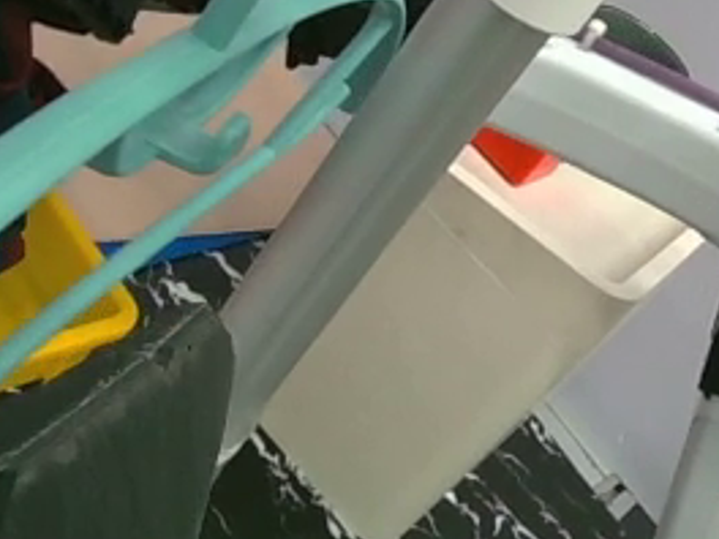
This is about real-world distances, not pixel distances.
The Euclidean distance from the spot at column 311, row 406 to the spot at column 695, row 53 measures 451 millimetres.
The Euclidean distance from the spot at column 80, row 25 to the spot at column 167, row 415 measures 497 millimetres.
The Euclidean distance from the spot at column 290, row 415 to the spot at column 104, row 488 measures 667 millimetres.
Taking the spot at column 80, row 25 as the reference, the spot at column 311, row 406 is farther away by 173 millimetres.
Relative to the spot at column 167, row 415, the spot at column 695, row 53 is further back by 764 millimetres.
